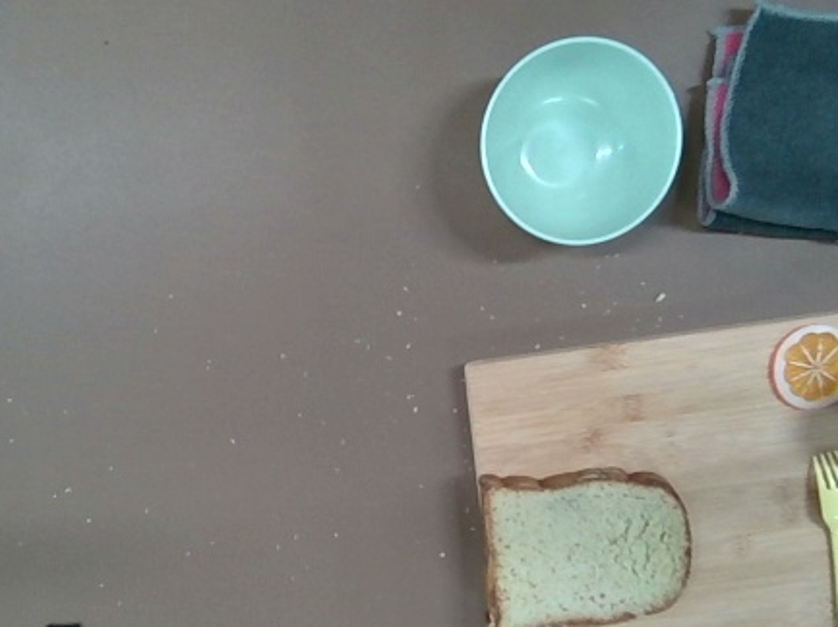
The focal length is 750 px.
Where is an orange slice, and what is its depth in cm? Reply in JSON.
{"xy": [815, 357], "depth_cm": 50.1}
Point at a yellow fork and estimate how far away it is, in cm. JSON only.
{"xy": [837, 492], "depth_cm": 51.0}
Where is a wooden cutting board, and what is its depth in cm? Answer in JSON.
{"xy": [682, 409], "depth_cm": 51.3}
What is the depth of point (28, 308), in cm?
52.1
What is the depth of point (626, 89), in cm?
45.4
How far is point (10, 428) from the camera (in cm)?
53.6
